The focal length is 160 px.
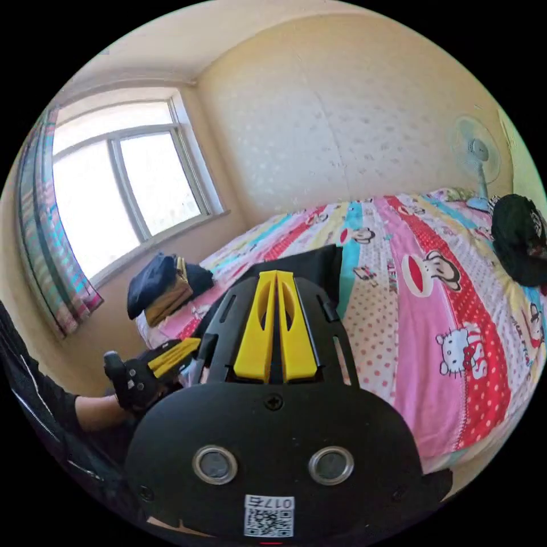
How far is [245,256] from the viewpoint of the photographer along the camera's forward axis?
0.841 meters

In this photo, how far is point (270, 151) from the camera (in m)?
1.342

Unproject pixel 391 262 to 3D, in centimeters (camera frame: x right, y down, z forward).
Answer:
(35.3, -4.8, 39.9)

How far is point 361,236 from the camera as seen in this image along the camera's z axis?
576 millimetres

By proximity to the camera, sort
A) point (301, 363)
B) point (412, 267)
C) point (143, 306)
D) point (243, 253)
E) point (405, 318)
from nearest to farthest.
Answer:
point (301, 363) < point (405, 318) < point (412, 267) < point (143, 306) < point (243, 253)

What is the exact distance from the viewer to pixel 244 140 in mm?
1362

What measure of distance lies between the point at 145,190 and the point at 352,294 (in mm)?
1822

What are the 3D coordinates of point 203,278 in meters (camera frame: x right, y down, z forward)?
(-0.288, 0.002, 0.625)

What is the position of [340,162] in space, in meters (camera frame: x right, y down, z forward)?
(0.602, -1.032, 1.129)

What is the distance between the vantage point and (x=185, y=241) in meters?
1.350

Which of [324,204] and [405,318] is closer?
[405,318]

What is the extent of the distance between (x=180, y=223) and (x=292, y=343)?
1.782m

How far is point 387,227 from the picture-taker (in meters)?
0.595

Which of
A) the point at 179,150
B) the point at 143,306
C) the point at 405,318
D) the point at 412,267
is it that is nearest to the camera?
the point at 405,318

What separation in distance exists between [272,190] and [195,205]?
893mm

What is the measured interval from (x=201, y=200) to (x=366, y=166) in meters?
1.748

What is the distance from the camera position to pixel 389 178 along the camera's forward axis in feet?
3.236

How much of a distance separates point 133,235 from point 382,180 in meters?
2.228

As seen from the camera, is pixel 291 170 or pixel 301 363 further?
pixel 291 170

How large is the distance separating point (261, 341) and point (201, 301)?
0.546m

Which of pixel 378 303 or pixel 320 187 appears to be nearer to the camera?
pixel 378 303

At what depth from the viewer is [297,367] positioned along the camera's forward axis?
61 millimetres

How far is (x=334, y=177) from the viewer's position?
4.048 ft
